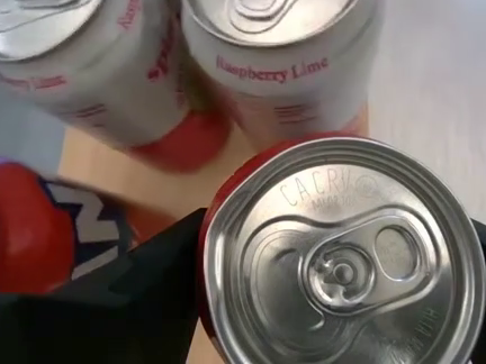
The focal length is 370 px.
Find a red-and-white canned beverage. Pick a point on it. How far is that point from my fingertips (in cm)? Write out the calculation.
Where the fingertips would meet: pixel (307, 229), depth ~ 11.0 cm
Red-and-white canned beverage: pixel (284, 16), depth ~ 10.0 cm
Ahead = object depth - fingertip depth = 10.0 - 11.0 = -1.0 cm
Right of the fingertips ~ -0.7 cm
Down from the fingertips ~ -6.0 cm
Distance = sqrt(ahead**2 + right**2 + down**2) = sqrt((-1.0)**2 + (-0.7)**2 + (-6.0)**2) = 6.1 cm
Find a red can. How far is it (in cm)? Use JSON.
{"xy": [14, 230], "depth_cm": 9.9}
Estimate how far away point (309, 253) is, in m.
0.071
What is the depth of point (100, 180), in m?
0.232
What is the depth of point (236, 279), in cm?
7.0
